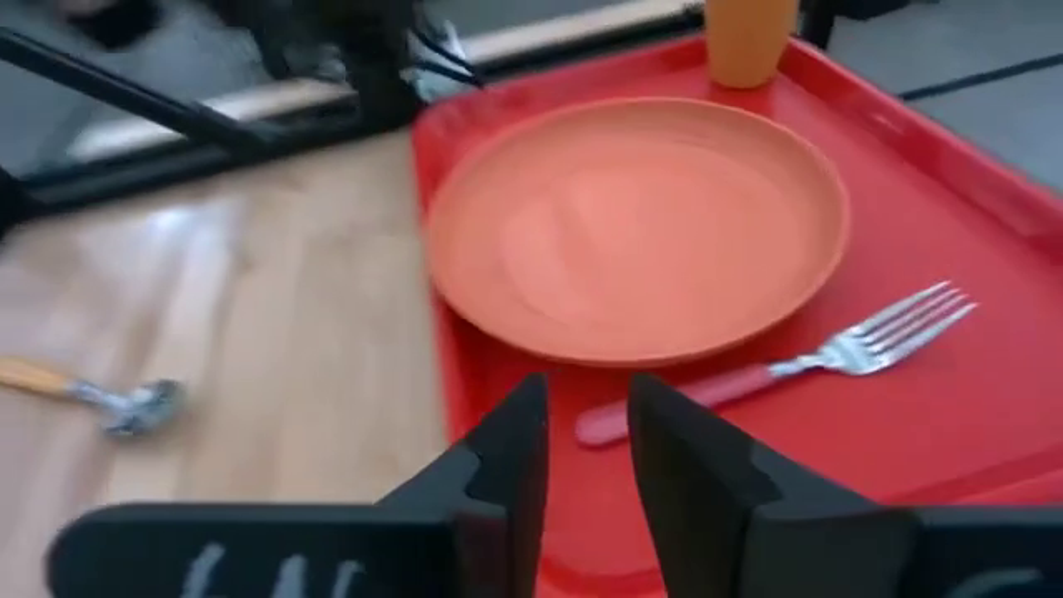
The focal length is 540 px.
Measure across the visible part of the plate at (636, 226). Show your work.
True size ≈ 23.5 cm
Edge pixels: (426, 231), (846, 231)
Apparent size = 846 - 426 = 420 px
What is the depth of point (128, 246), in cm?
43.8
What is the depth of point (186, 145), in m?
0.508
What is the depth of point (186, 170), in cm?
48.5
